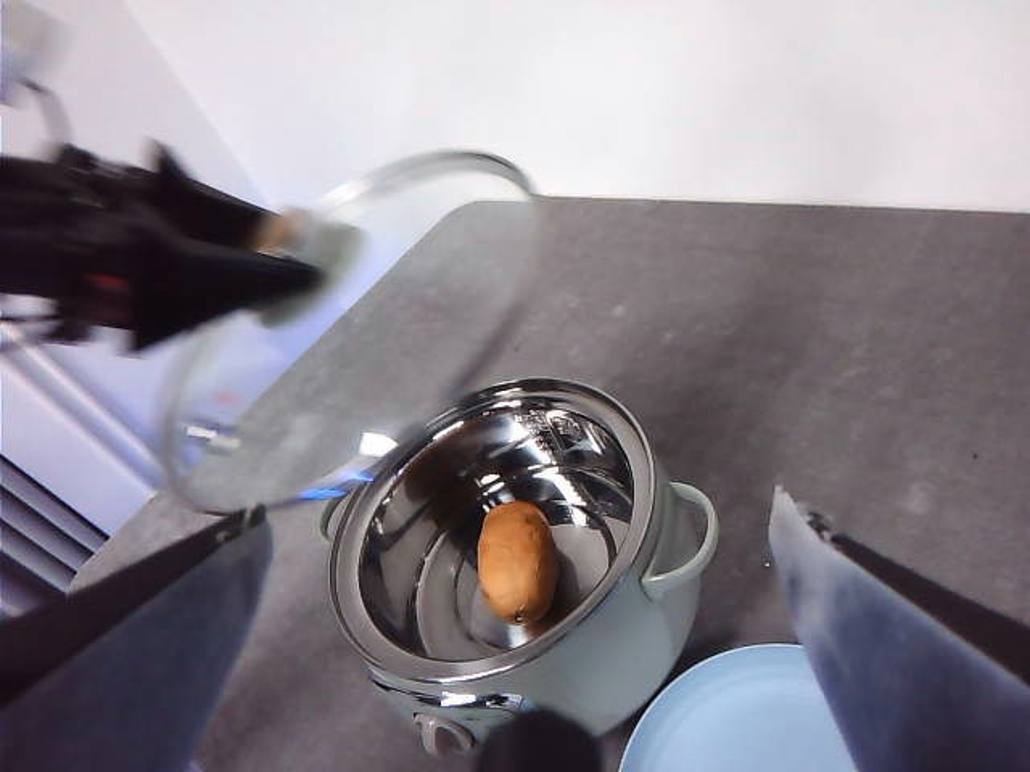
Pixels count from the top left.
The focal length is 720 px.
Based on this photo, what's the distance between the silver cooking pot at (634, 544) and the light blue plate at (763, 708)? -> Looks like 144 millimeters.
